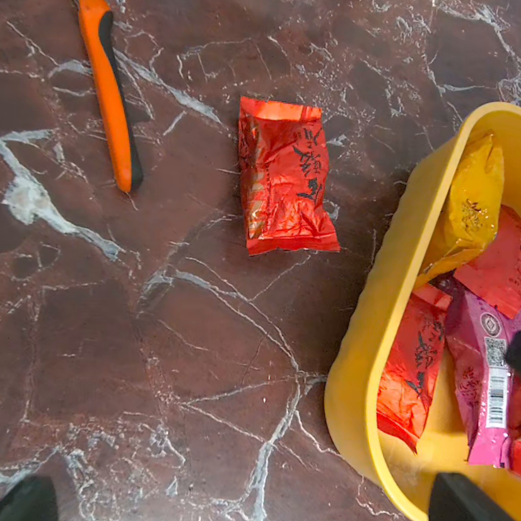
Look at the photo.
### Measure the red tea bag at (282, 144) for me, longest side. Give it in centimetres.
around 9.3 cm

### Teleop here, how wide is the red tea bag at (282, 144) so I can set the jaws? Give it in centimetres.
around 5.2 cm

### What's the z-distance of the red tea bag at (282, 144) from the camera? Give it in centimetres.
around 25.3 cm

